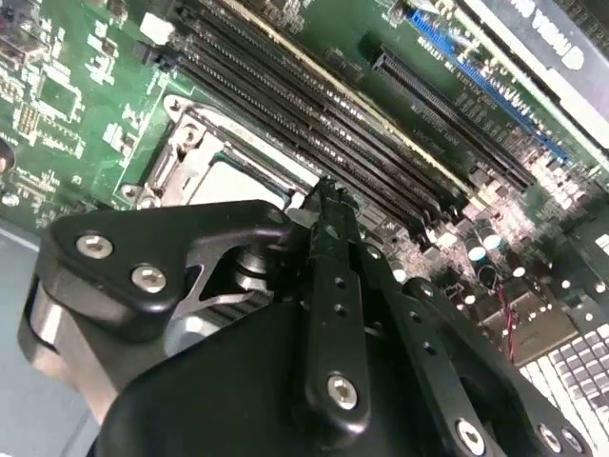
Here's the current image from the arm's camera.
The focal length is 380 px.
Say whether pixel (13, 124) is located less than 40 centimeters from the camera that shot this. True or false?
true
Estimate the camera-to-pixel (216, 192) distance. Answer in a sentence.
The depth is 18.2 centimeters.
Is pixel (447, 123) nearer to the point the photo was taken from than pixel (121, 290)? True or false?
false
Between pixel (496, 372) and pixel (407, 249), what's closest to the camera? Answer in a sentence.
I'd say pixel (496, 372).
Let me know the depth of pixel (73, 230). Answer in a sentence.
It's roughly 7.2 centimeters from the lens.
